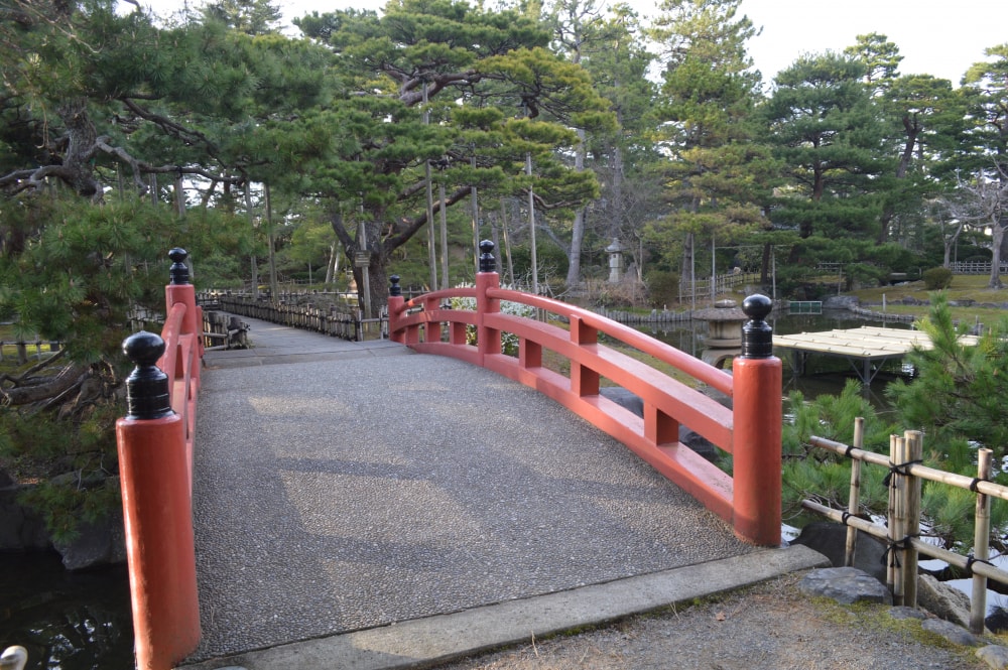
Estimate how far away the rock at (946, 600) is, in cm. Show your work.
Endpoints: (917, 587), (969, 614)
Real size ≈ 31.8 cm
Size in the image = √((969 - 917)² + (614 - 587)²) = 59 px
Focal length ≈ 730 px
Depth = focal length × real size / size in the image = 730 × 31.8 / 59 = 393.5 cm
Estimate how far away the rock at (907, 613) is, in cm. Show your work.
Endpoints: (888, 612), (926, 613)
Real size ≈ 17.3 cm
Size in the image = √((926 - 888)² + (613 - 612)²) = 38 px
Depth = focal length × real size / size in the image = 730 × 17.3 / 38 = 332.3 cm
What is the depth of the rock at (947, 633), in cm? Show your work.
Endpoints: (923, 620), (977, 644)
Real size ≈ 25.1 cm
Size in the image = √((977 - 923)² + (644 - 620)²) = 59 px
Depth = focal length × real size / size in the image = 730 × 25.1 / 59 = 310.6 cm
